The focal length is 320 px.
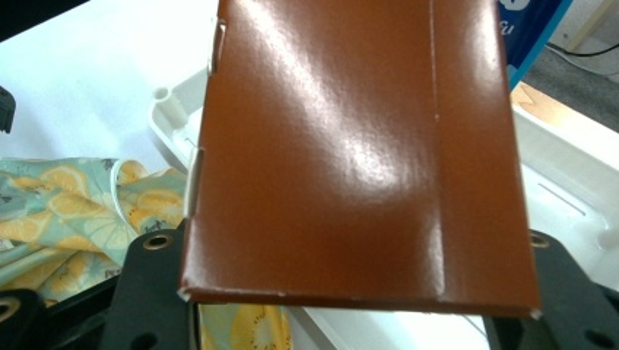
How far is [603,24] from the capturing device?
1180 mm

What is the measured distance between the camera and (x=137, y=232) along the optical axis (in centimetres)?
17.5

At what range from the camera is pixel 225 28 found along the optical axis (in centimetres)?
7.0

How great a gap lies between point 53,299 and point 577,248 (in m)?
0.365

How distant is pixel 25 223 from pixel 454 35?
0.854 feet

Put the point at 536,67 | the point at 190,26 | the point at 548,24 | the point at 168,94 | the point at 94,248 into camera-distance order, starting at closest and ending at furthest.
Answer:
the point at 548,24 → the point at 94,248 → the point at 168,94 → the point at 190,26 → the point at 536,67

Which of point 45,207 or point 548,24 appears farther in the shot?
point 45,207

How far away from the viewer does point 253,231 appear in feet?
0.198

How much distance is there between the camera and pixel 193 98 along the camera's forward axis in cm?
28.5

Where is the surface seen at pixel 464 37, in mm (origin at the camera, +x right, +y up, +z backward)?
(33, 30, -68)

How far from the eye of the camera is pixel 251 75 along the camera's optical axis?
0.068 m

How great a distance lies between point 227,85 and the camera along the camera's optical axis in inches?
2.65

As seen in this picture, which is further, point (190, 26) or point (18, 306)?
point (190, 26)

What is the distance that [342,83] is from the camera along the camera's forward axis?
0.066 metres

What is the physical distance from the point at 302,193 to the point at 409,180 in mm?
21

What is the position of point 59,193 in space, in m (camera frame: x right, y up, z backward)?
(-0.166, -0.012, -0.209)

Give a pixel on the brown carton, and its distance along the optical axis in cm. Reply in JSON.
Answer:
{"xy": [351, 159], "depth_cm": 6.3}

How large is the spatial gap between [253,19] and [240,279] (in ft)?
0.181
